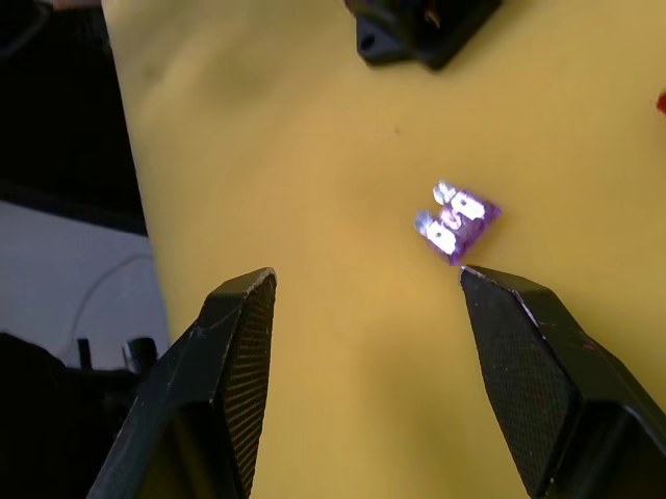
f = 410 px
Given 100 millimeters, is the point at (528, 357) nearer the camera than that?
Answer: Yep
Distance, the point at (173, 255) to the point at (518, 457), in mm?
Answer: About 170 millimeters
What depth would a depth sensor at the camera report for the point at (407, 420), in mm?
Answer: About 96 millimeters
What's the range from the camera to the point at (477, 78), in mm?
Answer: About 122 millimeters
